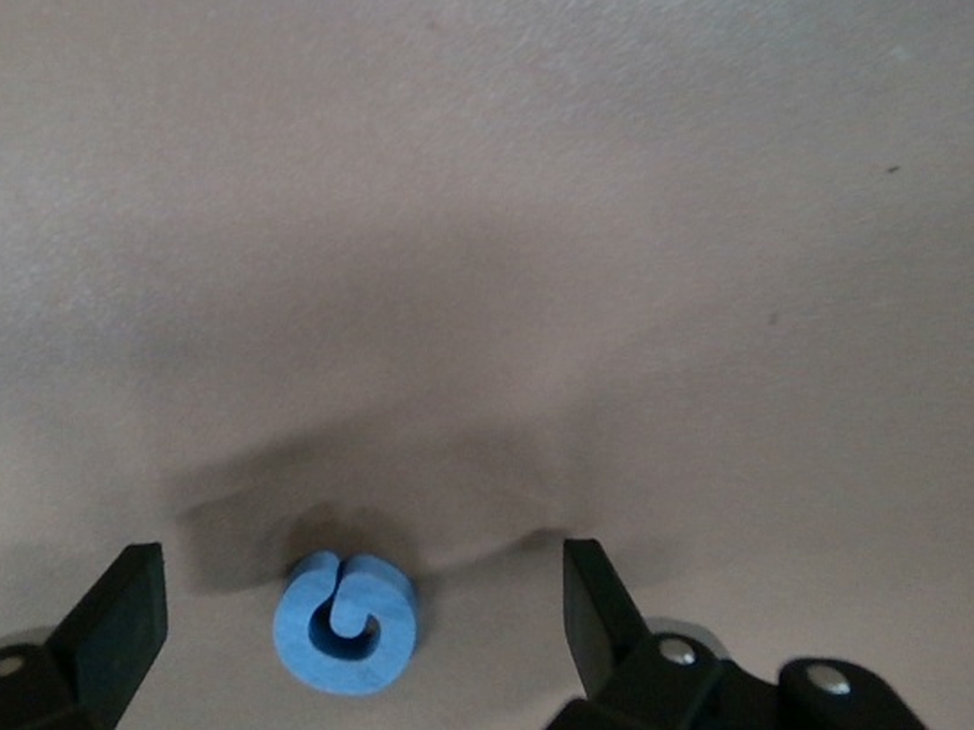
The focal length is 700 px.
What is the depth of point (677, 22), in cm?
13.0
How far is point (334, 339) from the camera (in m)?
0.145
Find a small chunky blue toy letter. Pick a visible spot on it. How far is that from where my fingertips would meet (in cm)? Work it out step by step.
Where the fingertips would meet: at (363, 555), depth ≈ 16.4 cm
Small chunky blue toy letter: at (347, 614), depth ≈ 14.9 cm
Ahead = object depth - fingertip depth = 14.9 - 16.4 = -1.5 cm
Right of the fingertips ≈ -0.3 cm
Down from the fingertips ≈ 0.7 cm
Distance = sqrt(ahead^2 + right^2 + down^2) = sqrt((-1.5)^2 + (-0.3)^2 + 0.7^2) = 1.7 cm
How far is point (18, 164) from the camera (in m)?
0.140
